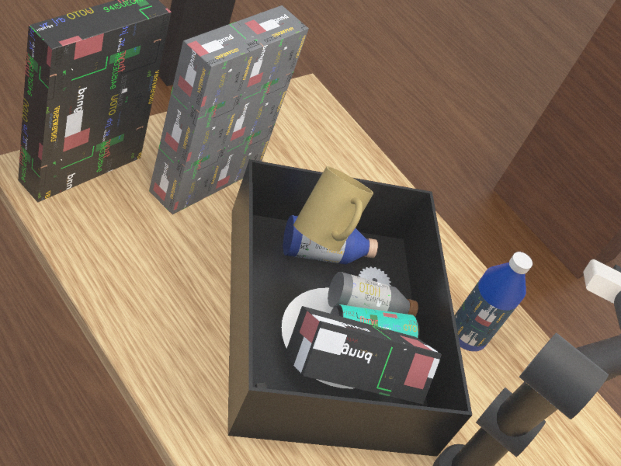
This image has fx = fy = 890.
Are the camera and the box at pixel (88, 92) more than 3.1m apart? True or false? false
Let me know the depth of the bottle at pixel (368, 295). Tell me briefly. 1.30m.
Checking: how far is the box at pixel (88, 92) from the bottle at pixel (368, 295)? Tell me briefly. About 0.49m.
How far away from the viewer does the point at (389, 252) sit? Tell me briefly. Somewhere near 1.47m.
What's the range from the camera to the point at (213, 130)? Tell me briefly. Around 1.30m.
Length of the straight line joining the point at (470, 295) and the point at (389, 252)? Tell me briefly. 0.18m or so.
